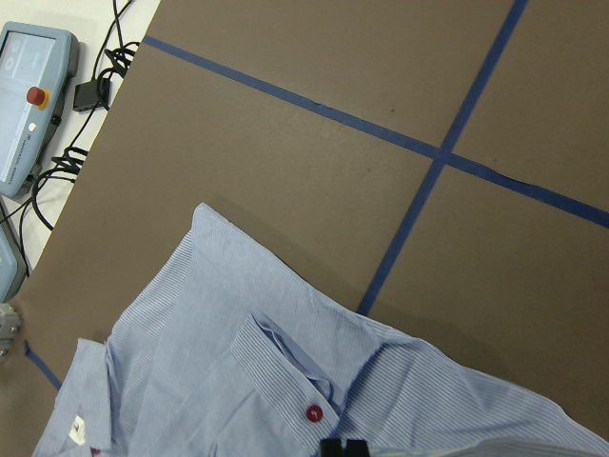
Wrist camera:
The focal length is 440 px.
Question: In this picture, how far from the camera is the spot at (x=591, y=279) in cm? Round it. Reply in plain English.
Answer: From the viewpoint of this photo, the spot at (x=591, y=279) is 29 centimeters away.

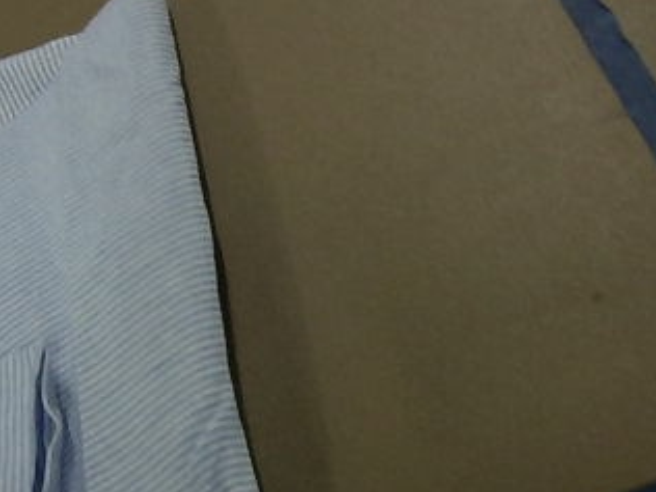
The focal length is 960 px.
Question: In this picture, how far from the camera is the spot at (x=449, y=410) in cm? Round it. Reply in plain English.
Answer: From the viewpoint of this photo, the spot at (x=449, y=410) is 24 centimeters away.

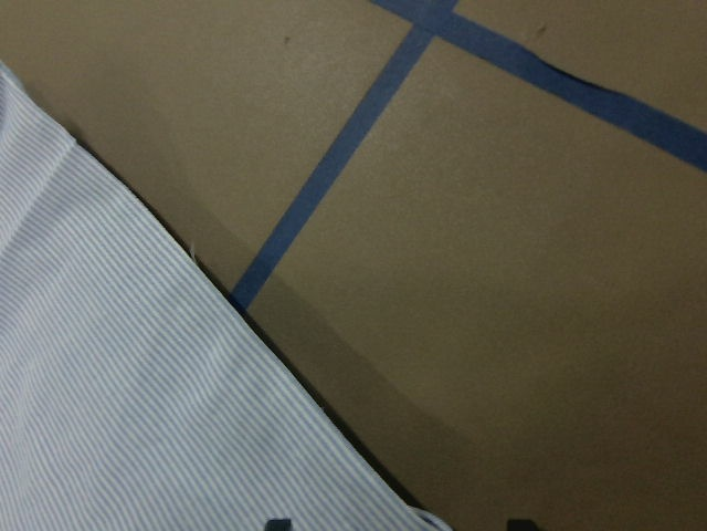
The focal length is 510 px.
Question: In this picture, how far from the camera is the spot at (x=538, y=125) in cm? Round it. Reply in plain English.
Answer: From the viewpoint of this photo, the spot at (x=538, y=125) is 17 centimeters away.

